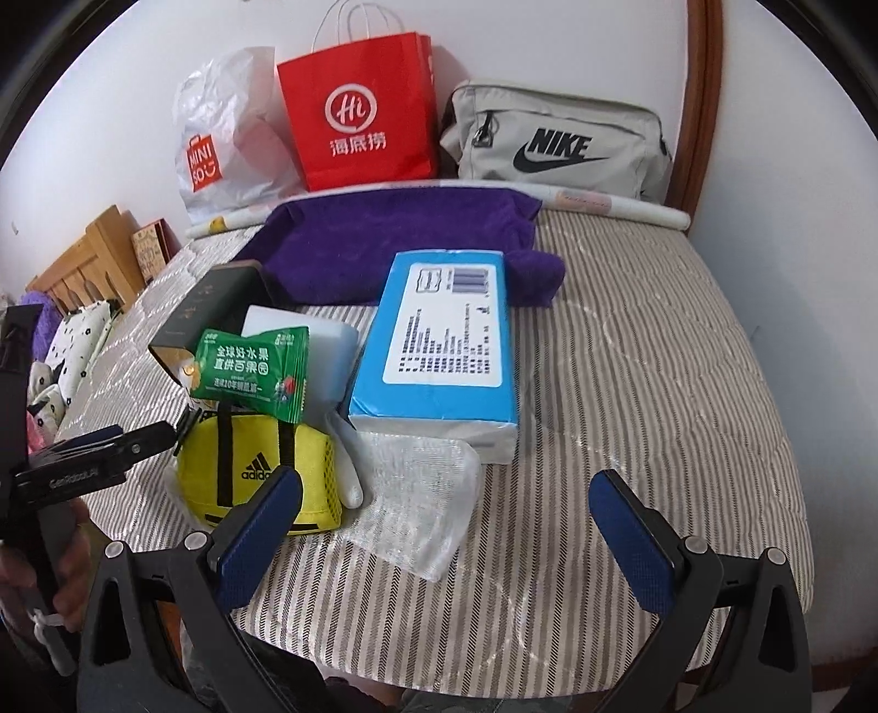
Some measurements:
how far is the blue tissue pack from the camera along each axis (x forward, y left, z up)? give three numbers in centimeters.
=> (18.2, 0.5, 0.0)
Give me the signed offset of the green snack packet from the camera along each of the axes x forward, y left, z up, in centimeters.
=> (19.4, 12.2, 0.0)
